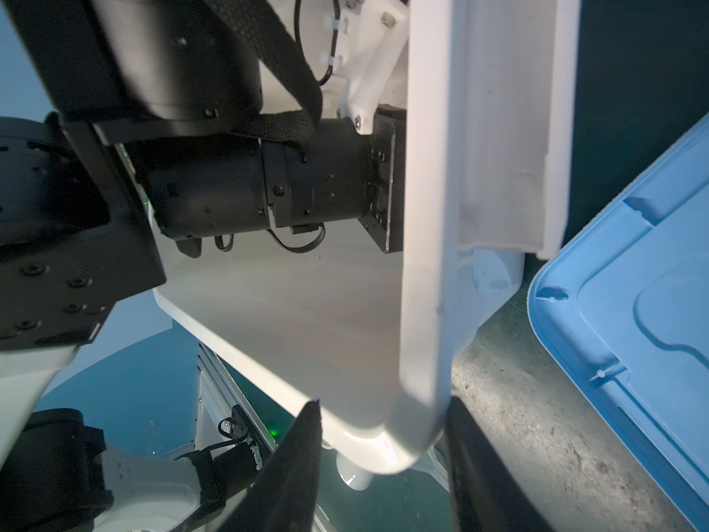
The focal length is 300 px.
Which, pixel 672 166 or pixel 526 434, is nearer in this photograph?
pixel 672 166

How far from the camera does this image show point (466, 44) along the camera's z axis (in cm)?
7.2

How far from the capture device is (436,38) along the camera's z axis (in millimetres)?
69

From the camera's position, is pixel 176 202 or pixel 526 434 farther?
pixel 526 434

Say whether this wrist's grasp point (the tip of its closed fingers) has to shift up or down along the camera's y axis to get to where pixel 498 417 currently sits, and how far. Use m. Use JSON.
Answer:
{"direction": "down", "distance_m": 0.071}

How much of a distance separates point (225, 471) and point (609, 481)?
50.2 centimetres

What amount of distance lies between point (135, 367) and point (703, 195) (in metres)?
0.889

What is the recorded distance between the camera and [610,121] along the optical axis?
0.171 metres

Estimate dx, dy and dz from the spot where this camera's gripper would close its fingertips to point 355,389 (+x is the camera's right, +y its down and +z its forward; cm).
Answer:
(-0.5, 0.3, 2.8)

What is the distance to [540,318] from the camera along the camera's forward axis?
0.205 meters

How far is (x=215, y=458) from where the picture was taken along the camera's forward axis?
0.522 m

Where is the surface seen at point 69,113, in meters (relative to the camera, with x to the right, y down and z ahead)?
(-0.087, -0.044, 0.095)

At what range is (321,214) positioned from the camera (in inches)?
5.80

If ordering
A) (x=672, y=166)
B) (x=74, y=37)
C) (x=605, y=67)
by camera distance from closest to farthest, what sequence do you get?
(x=74, y=37), (x=672, y=166), (x=605, y=67)

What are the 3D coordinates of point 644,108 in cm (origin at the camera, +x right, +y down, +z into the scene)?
(17.3, -8.8, 15.9)

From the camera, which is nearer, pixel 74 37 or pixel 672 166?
pixel 74 37

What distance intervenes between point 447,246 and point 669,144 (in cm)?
18.4

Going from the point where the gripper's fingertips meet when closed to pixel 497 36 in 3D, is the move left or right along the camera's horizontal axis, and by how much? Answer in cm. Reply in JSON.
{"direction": "right", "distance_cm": 3.4}

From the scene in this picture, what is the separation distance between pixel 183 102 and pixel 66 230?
0.056 m

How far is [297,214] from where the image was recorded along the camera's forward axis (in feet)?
0.471

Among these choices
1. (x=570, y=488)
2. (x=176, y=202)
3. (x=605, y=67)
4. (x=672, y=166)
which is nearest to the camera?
(x=176, y=202)

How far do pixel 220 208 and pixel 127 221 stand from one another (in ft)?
0.105

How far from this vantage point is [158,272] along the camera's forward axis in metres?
0.133

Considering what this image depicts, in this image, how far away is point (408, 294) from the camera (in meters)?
0.086

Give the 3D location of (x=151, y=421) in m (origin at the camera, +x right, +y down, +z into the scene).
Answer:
(-0.469, 0.337, 0.762)

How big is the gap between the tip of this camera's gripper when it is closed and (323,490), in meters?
0.422

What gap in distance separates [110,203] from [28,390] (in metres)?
0.141
